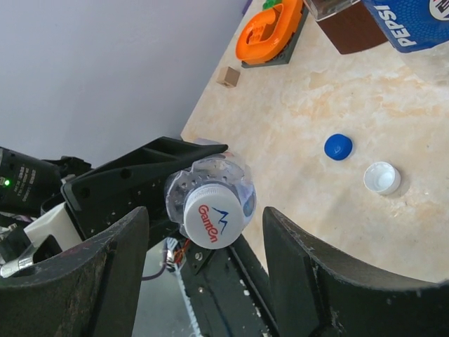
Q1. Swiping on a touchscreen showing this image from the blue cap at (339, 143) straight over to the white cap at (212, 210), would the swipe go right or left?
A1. Left

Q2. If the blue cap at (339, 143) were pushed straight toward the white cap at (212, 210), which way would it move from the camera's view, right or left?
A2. Left

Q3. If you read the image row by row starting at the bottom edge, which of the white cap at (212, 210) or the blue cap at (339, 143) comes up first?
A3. The white cap

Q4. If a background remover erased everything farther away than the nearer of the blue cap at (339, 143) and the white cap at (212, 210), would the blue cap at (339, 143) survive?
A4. No

